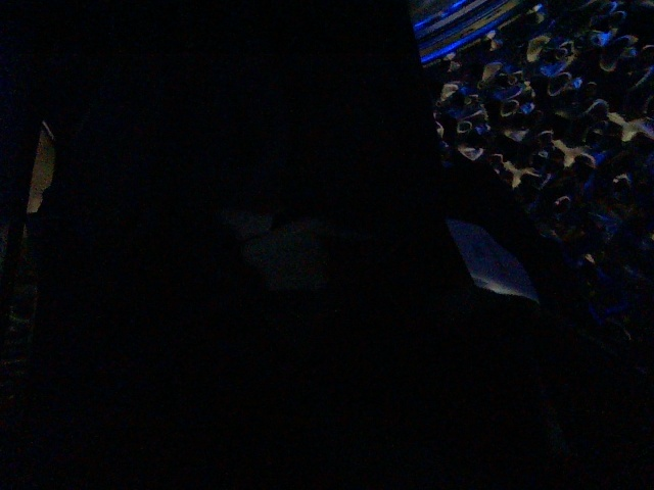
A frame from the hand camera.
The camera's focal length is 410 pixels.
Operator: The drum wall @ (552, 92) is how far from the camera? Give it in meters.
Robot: approx. 0.271 m
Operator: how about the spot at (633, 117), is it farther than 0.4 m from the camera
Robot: no
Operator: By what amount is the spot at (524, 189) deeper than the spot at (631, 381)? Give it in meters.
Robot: approx. 0.191 m
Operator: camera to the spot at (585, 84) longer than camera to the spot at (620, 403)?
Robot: yes
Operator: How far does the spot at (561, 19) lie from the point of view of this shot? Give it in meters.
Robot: approx. 0.278 m
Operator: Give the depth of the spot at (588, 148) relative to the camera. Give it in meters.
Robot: approx. 0.251 m
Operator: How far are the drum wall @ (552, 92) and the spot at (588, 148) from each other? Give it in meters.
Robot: approx. 0.048 m
